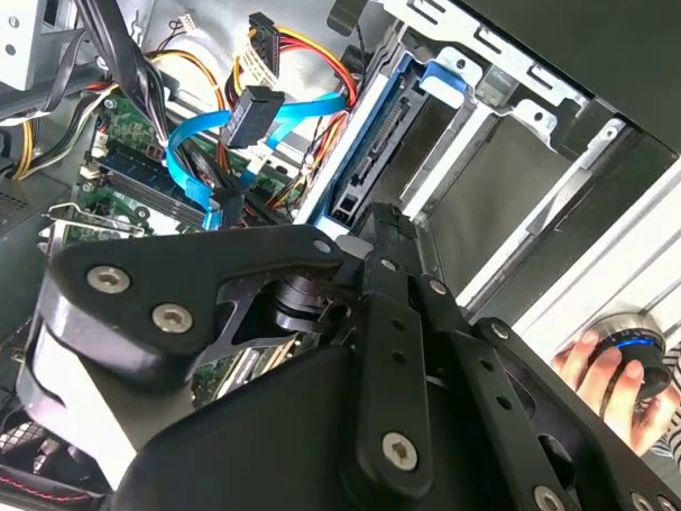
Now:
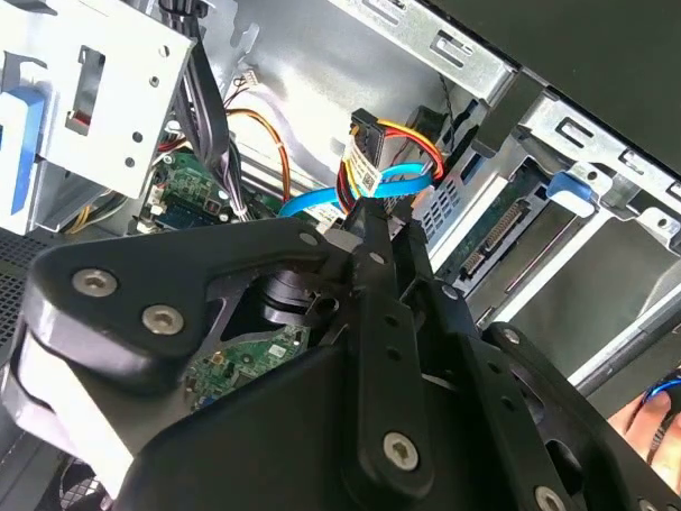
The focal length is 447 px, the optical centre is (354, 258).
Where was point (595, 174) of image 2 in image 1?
[463, 62]
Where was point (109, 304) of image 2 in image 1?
on the gripper
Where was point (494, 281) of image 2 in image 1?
[385, 186]
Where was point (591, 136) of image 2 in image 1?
[444, 11]
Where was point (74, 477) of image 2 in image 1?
[18, 421]
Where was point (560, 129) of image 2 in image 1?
[412, 4]
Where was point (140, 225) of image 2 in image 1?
[83, 169]
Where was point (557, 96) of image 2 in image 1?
out of view
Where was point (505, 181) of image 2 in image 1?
[386, 79]
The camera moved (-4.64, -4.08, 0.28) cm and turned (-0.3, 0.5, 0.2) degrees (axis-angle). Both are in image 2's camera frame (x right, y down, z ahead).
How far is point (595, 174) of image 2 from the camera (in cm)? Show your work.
In image 1: (463, 62)
Lens distortion: small
Corrected for the turn = (463, 62) rotated by (0.3, -0.5, -0.2) degrees = (458, 59)
Disparity in x = 458 − 595 = -137 px
Pixels from centre = 458 − 354 = 104 px
Depth = (focal length × move right − pixels from centre × move ahead) ÷ disparity = (447 × (-4.64) − 104 × 0.28) ÷ (-137) = (-2074.08 − 29.12) ÷ (-137) = -2103.2 ÷ (-137) = 15.4 cm
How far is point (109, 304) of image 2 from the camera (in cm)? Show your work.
In image 1: it moves with the camera, so can't triangulate
Depth by eye ≈ 6.7 cm
